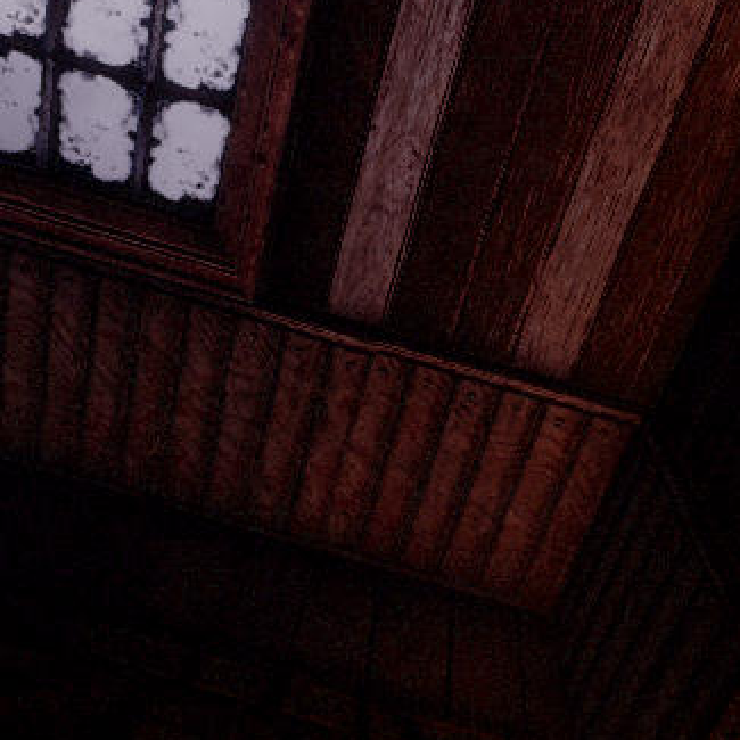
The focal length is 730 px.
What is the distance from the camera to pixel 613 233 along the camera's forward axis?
6.97 feet

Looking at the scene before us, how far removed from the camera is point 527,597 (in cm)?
261

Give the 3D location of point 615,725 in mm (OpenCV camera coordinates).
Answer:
(632, 909, 1862)

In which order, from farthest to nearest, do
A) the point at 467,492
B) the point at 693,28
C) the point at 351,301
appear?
the point at 467,492, the point at 351,301, the point at 693,28

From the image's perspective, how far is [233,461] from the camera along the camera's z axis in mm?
2543

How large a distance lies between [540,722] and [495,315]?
48.6 inches

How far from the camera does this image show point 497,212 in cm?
214

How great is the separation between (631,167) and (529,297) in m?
0.47

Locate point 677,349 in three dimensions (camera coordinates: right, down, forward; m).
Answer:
(0.95, -0.07, 2.23)

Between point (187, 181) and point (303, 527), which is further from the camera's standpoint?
point (187, 181)

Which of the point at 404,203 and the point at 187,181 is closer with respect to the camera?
the point at 404,203

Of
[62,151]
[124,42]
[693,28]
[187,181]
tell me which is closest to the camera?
[693,28]

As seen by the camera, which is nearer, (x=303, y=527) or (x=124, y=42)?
(x=303, y=527)

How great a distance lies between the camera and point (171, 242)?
2.23 meters

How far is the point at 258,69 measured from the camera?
202cm

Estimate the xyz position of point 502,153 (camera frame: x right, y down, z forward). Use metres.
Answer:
(0.38, -0.62, 2.08)

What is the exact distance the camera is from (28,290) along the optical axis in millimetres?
2394

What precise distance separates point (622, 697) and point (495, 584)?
30.1 inches

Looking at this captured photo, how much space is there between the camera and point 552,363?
2301 mm

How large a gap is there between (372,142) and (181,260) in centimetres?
68

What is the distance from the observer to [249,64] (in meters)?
2.03

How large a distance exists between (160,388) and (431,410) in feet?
3.00

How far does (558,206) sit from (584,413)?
2.16 ft
